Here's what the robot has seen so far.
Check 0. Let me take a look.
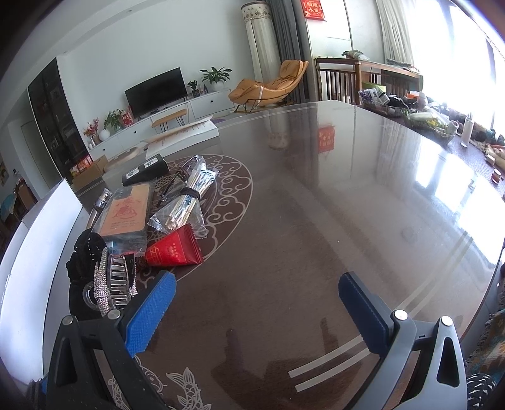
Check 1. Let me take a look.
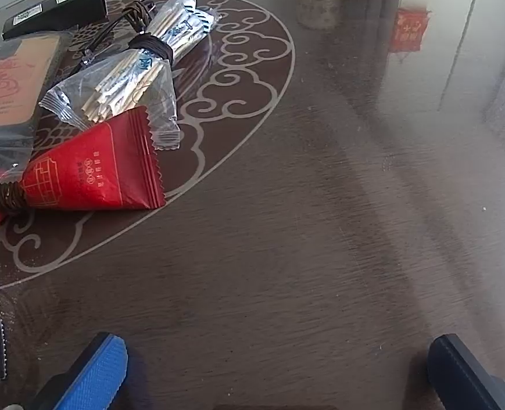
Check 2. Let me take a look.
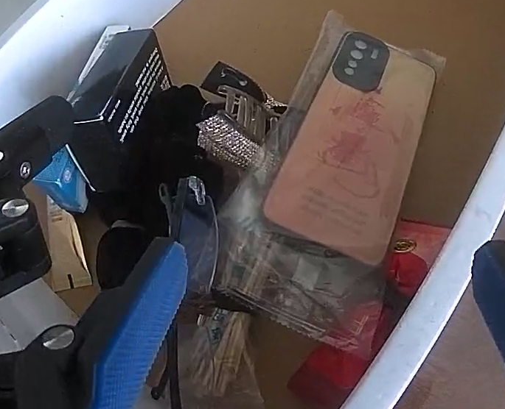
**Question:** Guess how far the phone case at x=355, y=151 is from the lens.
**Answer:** 0.255 meters

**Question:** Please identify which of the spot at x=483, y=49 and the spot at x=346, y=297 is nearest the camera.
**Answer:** the spot at x=346, y=297

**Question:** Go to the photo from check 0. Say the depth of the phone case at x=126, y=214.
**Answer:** 0.245 meters

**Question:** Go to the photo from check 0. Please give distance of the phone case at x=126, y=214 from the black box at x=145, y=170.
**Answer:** 0.136 meters

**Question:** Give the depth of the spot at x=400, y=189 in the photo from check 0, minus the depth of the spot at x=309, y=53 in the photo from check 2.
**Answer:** -0.109 meters

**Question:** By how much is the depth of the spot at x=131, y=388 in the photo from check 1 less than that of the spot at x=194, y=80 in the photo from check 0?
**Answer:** 2.150 meters

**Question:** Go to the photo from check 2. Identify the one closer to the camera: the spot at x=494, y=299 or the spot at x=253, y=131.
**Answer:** the spot at x=494, y=299

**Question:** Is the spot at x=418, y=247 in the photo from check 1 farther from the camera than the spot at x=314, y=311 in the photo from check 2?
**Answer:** no

